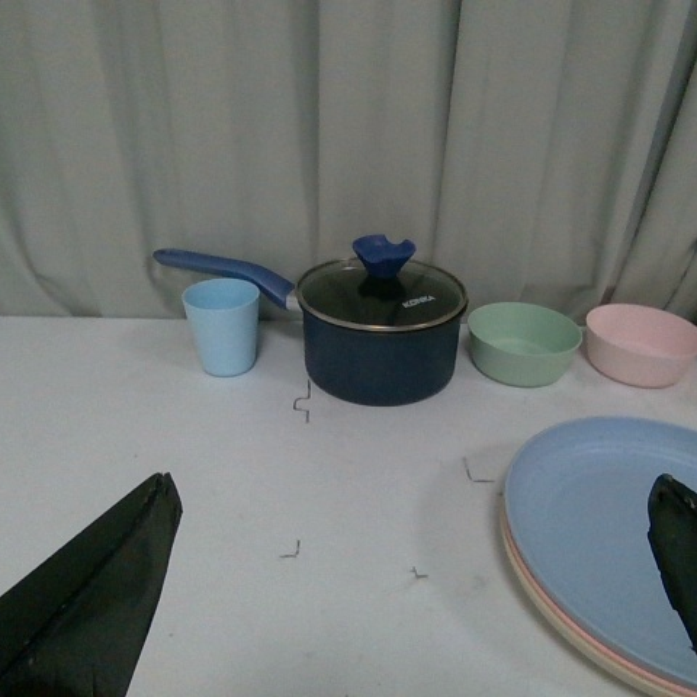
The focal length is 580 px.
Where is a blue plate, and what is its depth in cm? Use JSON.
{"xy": [578, 482], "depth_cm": 45.2}
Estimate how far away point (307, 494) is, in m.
0.46
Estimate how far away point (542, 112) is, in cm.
54.6
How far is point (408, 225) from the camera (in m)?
0.62
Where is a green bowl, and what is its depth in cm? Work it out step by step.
Position in the image: (546, 334)
Endpoints: (471, 344), (578, 344)
Apparent span = 578 - 471 = 107 px
Actual span: about 11.2 cm
Distance from the camera = focal length * actual span / apparent span = 580 * 11.2 / 107 = 60.7 cm
